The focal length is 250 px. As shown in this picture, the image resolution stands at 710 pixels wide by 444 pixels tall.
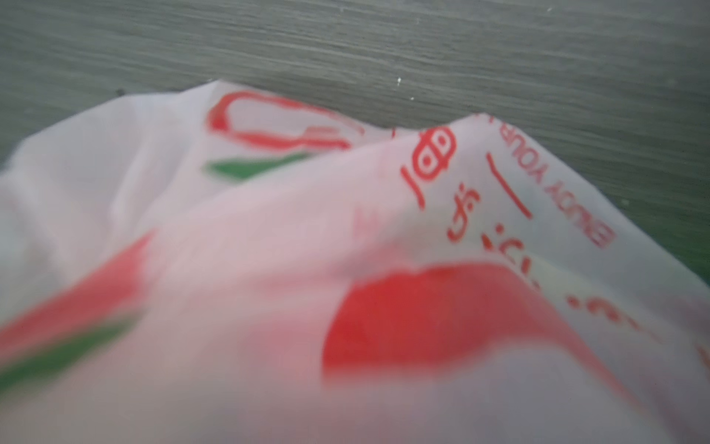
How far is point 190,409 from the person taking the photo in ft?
0.30

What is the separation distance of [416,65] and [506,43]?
4.8 centimetres

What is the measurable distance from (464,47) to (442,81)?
0.02 meters

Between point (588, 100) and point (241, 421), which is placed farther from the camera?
point (588, 100)

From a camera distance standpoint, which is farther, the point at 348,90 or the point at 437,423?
the point at 348,90

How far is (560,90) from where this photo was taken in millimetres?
127

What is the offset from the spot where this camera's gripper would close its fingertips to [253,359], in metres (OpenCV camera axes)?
(-0.036, -0.002, 0.000)

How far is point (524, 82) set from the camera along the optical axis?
0.423ft

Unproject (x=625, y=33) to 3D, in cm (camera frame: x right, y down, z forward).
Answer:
(14.3, -9.0, 12.6)

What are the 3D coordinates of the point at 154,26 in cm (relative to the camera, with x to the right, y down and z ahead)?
(-12.0, -11.5, 15.6)

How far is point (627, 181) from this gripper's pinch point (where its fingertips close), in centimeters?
15.7

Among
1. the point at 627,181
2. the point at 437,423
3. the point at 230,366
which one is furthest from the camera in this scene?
the point at 627,181

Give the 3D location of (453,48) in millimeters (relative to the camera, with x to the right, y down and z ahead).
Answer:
(59, -88, 134)

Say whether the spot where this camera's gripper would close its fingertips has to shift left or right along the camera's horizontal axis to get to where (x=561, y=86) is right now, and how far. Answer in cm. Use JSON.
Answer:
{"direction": "right", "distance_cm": 11.1}

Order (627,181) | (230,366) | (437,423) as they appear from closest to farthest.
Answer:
(437,423) < (230,366) < (627,181)

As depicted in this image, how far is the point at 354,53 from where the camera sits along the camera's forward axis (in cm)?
13.8

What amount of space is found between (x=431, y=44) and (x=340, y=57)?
0.164ft

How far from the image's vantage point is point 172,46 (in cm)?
15.2

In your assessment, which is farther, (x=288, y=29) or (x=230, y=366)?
(x=288, y=29)

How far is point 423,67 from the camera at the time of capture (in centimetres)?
13.4

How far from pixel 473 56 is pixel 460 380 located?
0.14 meters

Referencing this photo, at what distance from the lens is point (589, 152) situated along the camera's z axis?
0.408ft

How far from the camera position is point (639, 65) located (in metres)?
0.12

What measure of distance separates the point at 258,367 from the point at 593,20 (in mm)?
221

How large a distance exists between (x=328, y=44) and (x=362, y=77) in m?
0.03

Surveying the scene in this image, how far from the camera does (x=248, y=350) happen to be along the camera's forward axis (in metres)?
0.10
